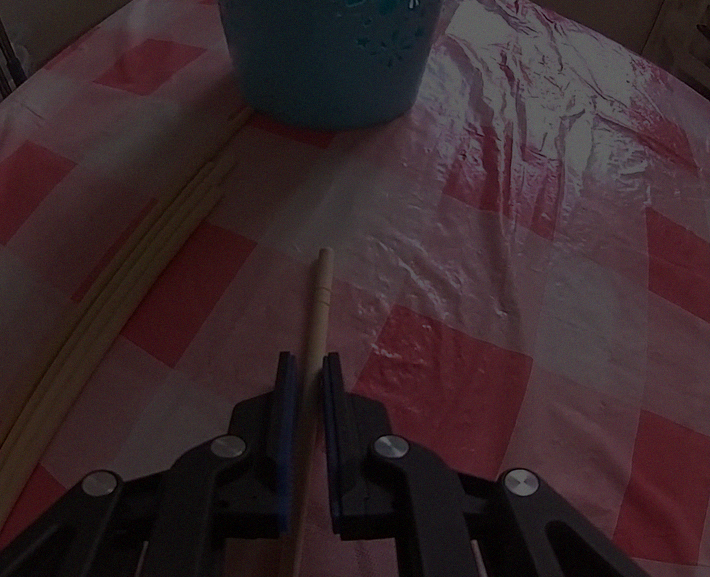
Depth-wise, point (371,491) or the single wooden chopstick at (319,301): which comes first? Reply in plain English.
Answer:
It's point (371,491).
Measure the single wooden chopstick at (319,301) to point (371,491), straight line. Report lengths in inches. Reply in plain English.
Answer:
Around 3.1 inches.
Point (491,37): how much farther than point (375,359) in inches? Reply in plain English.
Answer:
Roughly 4.3 inches.
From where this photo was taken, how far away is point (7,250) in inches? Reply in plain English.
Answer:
Around 5.4 inches.
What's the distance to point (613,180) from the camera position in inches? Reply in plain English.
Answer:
Somewhere near 7.3 inches.
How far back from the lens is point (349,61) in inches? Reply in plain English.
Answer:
That's 5.8 inches.
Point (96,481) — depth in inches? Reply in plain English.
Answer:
Approximately 2.4 inches.
